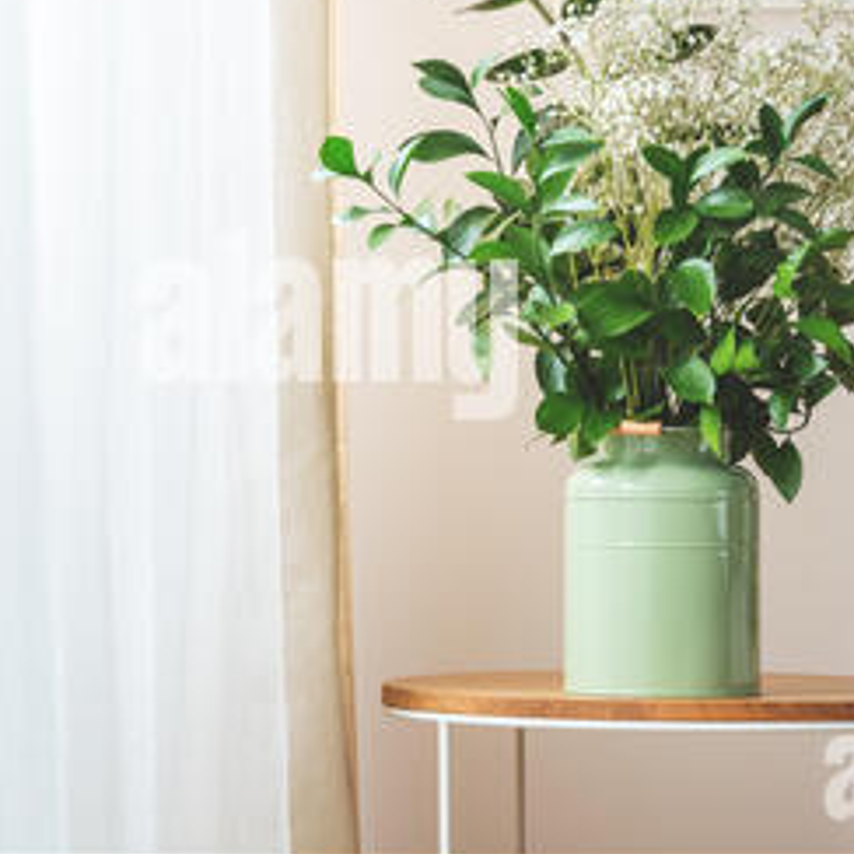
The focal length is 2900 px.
How far does the white baby's breath flower lie from the point of view of this shot in meters? Tell me briefly. That's 2.15 m.
How long would a straight line from the green ceramic vase @ <659, 572> to the bouquet of flowers @ <670, 180> be in meters? Tell me briefly. My estimate is 0.29 m.
Estimate the distance that separates the white baby's breath flower @ <729, 68> and the wooden table top @ <708, 708>. (Unit: meters) Tell me briefly. roughly 0.47 m
Give me the depth of the bouquet of flowers. (Unit: meters) Tell me briefly. 2.09 m or so.
Let me check the distance from the spot at <852, 481> to the spot at <106, 229>. (Unit: meters) Tell me briefly. They're about 0.83 m apart.
